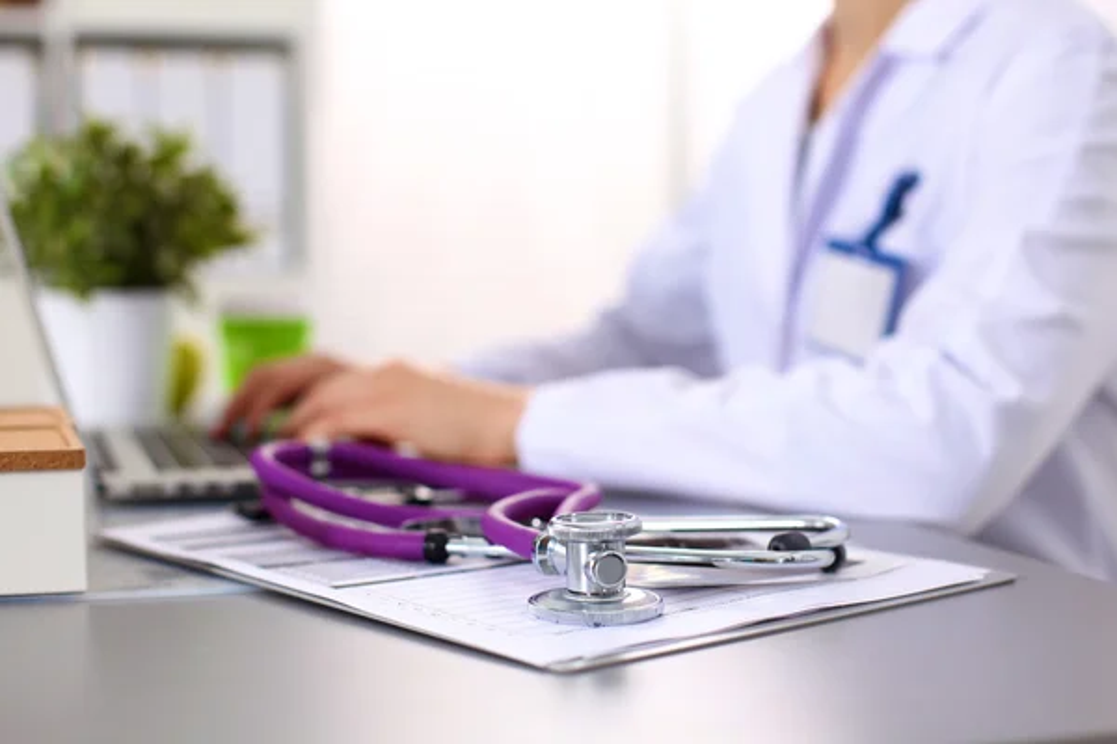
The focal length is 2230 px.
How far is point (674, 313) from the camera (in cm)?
170.1
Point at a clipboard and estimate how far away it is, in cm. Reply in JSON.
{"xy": [505, 588], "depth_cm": 80.5}
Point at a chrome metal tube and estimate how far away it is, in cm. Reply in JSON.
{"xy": [753, 523], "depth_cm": 81.4}
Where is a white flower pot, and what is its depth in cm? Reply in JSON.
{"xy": [110, 354], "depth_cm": 165.5}
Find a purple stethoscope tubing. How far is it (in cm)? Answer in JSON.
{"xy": [390, 519], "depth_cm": 88.8}
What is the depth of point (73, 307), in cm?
164.4
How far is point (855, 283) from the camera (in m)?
1.32
